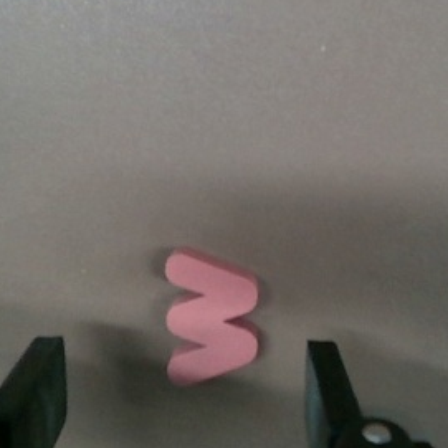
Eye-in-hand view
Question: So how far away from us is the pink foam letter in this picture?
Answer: About 17.0 cm.

